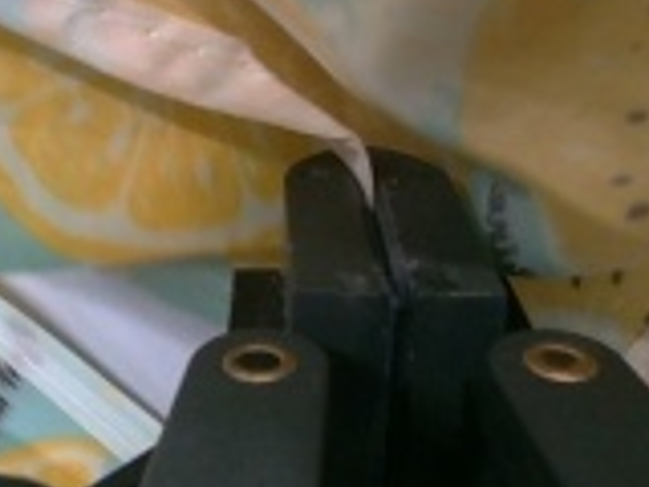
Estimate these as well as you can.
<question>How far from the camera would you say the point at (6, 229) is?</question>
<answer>The point at (6, 229) appears at a camera distance of 130 millimetres.</answer>
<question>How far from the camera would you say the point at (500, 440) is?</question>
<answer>The point at (500, 440) appears at a camera distance of 70 millimetres.</answer>
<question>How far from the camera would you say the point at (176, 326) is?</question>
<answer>The point at (176, 326) appears at a camera distance of 130 millimetres.</answer>
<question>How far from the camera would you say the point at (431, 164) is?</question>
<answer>The point at (431, 164) appears at a camera distance of 102 millimetres.</answer>
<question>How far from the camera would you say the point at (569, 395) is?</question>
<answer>The point at (569, 395) appears at a camera distance of 70 millimetres.</answer>
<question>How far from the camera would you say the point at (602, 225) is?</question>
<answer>The point at (602, 225) appears at a camera distance of 98 millimetres.</answer>
